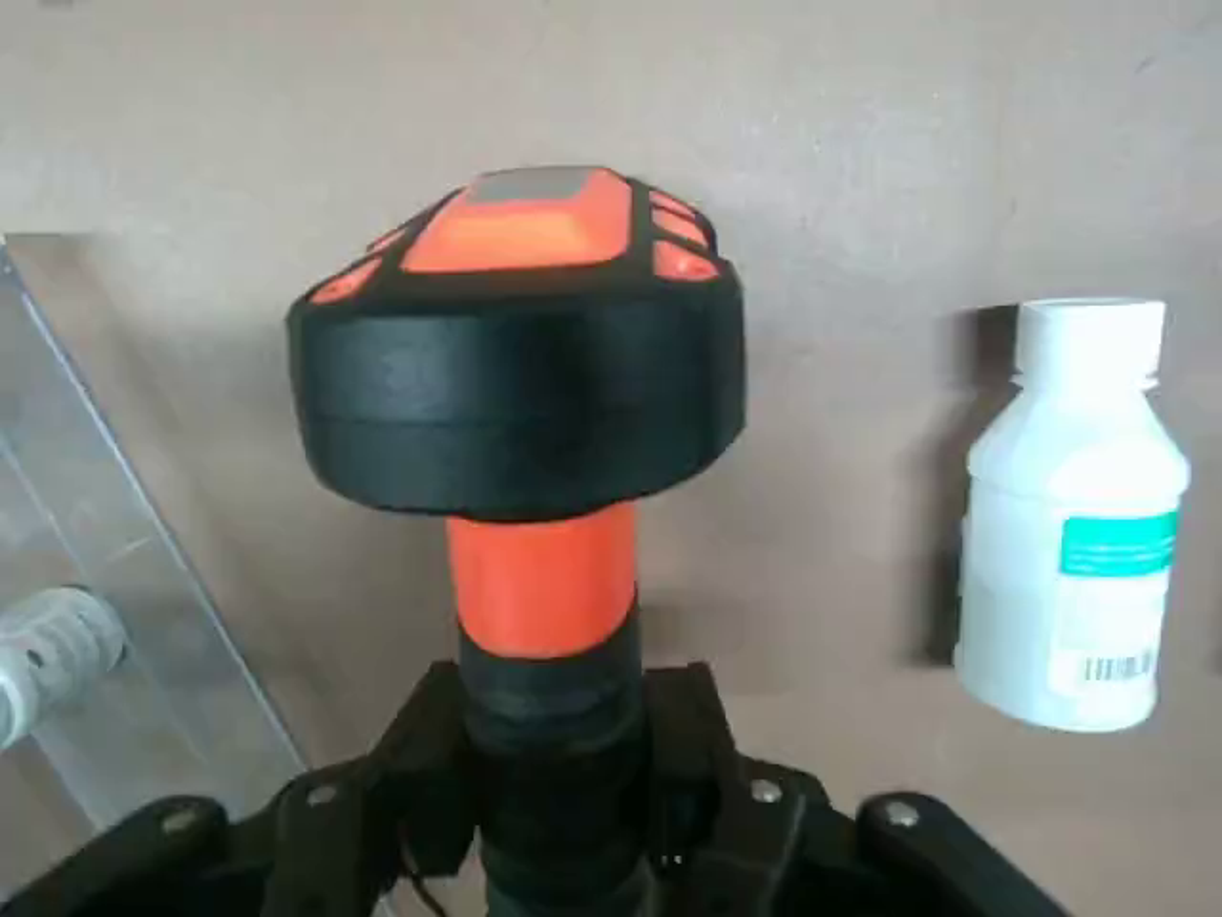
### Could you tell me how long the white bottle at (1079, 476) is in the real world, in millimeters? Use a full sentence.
Judging from the image, the white bottle at (1079, 476) is about 100mm long.

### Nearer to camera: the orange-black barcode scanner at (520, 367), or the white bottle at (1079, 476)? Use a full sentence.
Depth-wise, of the orange-black barcode scanner at (520, 367) and the white bottle at (1079, 476), the nearer is the orange-black barcode scanner.

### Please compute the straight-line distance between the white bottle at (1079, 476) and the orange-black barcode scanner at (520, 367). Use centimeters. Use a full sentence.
The 3D distance between the white bottle at (1079, 476) and the orange-black barcode scanner at (520, 367) comes to 14.3cm.

